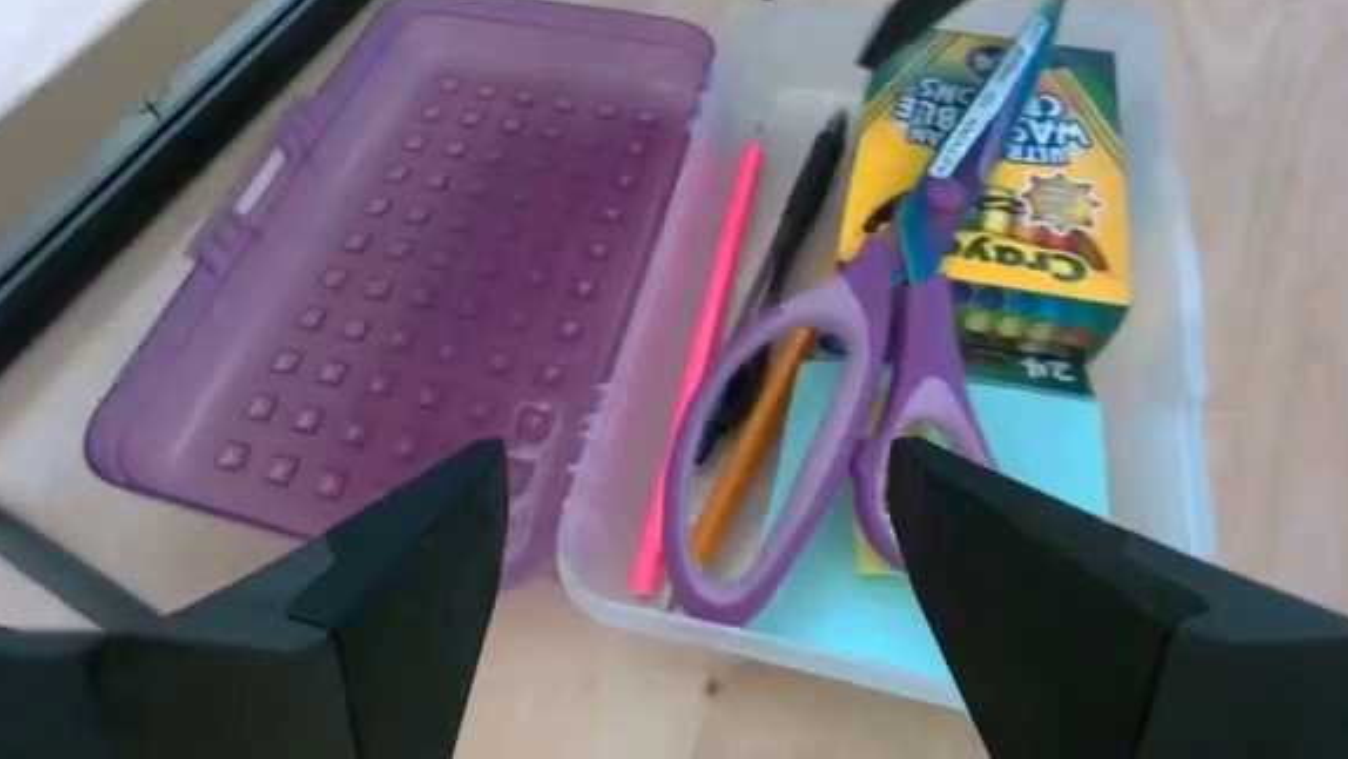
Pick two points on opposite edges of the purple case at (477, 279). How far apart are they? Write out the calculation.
Actual span ≈ 14.5 cm
Edge pixels: (227, 195), (623, 329)
Span in the image = √((623 - 227)² + (329 - 195)²) = 418 px
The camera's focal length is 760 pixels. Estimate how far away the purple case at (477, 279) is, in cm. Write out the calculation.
Depth = focal length × actual span / span in the image = 760 × 14.5 / 418 = 26.4 cm
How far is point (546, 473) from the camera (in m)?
0.218
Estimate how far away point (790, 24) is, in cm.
31.8
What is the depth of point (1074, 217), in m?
0.195
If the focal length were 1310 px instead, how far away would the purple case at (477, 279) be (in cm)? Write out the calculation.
Depth = focal length × actual span / span in the image = 1310 × 14.5 / 418 = 45.4 cm
